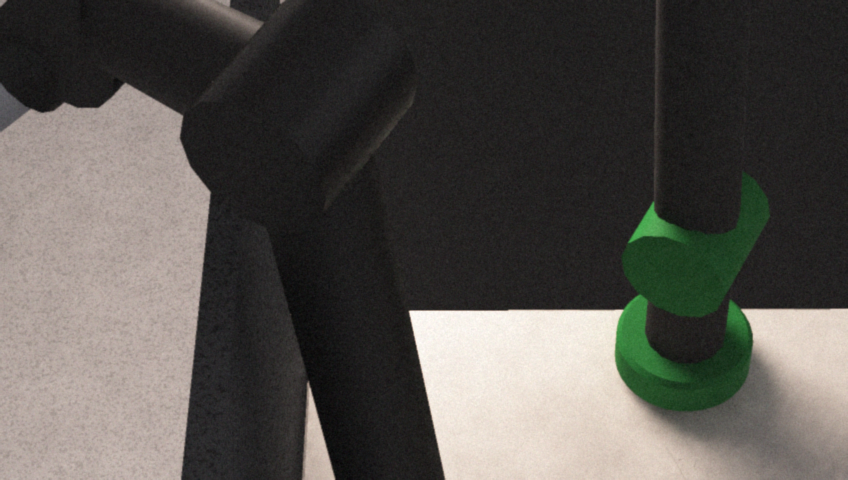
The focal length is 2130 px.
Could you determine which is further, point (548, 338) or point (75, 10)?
point (548, 338)

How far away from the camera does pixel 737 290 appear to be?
7.052 ft

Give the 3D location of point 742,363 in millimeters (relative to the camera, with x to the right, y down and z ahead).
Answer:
(242, 94, 1615)

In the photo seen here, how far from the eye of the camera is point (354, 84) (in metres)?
1.071

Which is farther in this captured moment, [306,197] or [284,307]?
[284,307]

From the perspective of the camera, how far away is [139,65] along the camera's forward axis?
1.197 meters

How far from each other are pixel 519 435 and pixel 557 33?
1.414 feet

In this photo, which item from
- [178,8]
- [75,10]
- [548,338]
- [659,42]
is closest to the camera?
[178,8]

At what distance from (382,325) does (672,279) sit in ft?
1.322

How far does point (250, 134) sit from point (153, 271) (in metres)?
1.641

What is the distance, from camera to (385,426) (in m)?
1.231

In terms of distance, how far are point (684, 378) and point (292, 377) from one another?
0.974ft

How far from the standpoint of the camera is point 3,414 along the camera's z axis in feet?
8.301

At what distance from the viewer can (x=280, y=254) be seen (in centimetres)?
114.6

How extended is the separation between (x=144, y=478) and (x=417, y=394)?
1.283 m

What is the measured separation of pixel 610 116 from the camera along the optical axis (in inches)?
77.32

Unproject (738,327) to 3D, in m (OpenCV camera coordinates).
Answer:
(0.242, 0.067, 1.635)

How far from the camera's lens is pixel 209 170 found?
109.5cm

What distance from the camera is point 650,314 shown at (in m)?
1.604

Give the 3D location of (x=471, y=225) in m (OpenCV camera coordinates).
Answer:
(0.046, -0.014, 2.079)

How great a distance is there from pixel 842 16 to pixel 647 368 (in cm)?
43.8

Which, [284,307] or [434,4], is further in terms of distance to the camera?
[434,4]

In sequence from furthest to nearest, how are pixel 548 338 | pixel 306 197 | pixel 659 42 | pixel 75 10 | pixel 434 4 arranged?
pixel 434 4
pixel 548 338
pixel 659 42
pixel 75 10
pixel 306 197
